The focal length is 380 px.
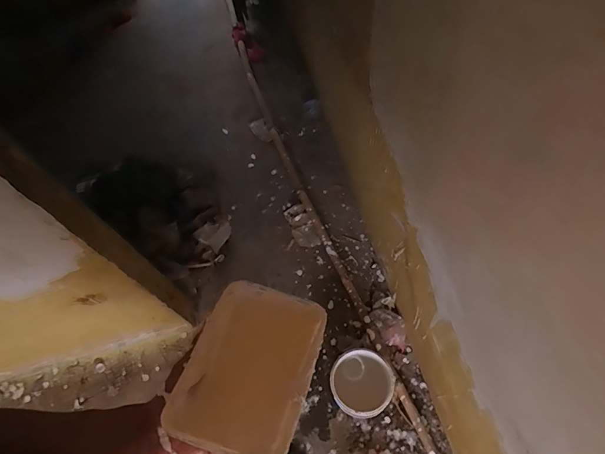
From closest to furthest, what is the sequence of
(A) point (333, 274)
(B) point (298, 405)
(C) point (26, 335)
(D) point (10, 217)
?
(B) point (298, 405) → (D) point (10, 217) → (C) point (26, 335) → (A) point (333, 274)

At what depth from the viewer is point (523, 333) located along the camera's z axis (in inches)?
22.73

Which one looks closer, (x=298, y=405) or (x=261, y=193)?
(x=298, y=405)

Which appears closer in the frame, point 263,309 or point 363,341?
point 263,309

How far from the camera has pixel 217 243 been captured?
1475mm

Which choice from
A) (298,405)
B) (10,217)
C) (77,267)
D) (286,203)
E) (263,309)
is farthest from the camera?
(286,203)

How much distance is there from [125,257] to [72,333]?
1.233 ft

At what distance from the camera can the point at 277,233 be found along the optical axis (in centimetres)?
154.8

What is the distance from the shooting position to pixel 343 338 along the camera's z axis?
132.1cm

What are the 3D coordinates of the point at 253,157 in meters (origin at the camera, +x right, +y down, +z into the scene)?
(-0.219, -0.310, 1.690)

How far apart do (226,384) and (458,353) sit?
2.212 ft

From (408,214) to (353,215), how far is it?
1.993 ft

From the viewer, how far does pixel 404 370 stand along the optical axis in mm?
1255

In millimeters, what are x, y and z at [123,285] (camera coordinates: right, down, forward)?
(-471, 155, 1002)

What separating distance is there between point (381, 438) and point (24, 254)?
1071 mm

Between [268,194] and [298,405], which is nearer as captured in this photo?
[298,405]

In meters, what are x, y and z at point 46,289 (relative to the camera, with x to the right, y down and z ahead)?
(-0.628, 0.154, 0.932)

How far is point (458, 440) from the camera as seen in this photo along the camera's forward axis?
1071 millimetres

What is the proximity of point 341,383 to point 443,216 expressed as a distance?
2.109ft

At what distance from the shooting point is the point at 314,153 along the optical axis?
68.17 inches

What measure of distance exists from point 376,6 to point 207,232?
0.963 m

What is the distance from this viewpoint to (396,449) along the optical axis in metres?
1.144

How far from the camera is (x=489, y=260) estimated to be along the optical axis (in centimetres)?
63.7
